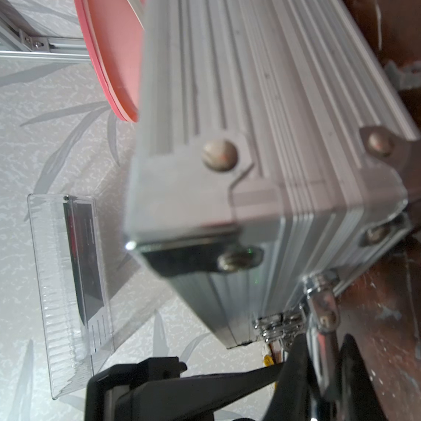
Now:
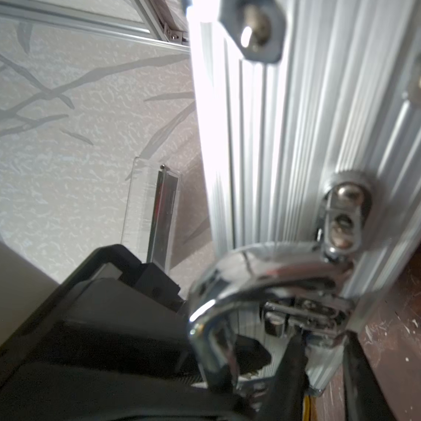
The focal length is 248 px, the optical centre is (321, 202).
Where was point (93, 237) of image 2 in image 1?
[2, 292]
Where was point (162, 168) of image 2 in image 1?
[67, 199]
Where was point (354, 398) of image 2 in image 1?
on the gripper
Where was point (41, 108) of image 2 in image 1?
out of view
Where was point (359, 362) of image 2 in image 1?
on the gripper
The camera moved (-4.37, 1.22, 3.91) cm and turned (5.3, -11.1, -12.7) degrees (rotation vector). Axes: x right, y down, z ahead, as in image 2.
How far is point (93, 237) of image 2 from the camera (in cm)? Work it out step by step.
Same point in image 1: (2, 292)
Lens distortion: small, but non-square pixels can throw off triangulation
Depth ~ 58.0 cm
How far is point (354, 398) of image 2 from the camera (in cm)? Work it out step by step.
Same point in image 1: it moves with the camera, so can't triangulate
Depth ~ 6.5 cm
